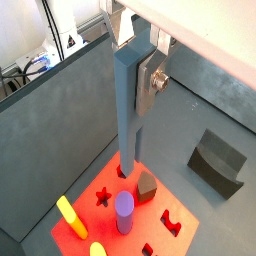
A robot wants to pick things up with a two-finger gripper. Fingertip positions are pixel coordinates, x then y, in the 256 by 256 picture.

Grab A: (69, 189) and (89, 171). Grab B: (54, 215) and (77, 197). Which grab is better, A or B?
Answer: B

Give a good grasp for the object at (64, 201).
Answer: [[62, 227], [80, 206]]

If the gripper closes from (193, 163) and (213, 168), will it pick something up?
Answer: No

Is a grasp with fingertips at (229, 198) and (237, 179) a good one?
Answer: No

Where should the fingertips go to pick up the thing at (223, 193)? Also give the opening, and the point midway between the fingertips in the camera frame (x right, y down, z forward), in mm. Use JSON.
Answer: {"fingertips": [[202, 180], [210, 161]], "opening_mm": 55, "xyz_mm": [220, 84, 419]}

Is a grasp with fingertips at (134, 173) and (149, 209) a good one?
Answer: Yes

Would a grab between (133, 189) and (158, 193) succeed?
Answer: Yes

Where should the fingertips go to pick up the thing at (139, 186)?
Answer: [[133, 184], [160, 194]]

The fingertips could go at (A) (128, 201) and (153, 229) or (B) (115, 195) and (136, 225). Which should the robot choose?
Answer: B

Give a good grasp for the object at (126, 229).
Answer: [[109, 211], [139, 210]]

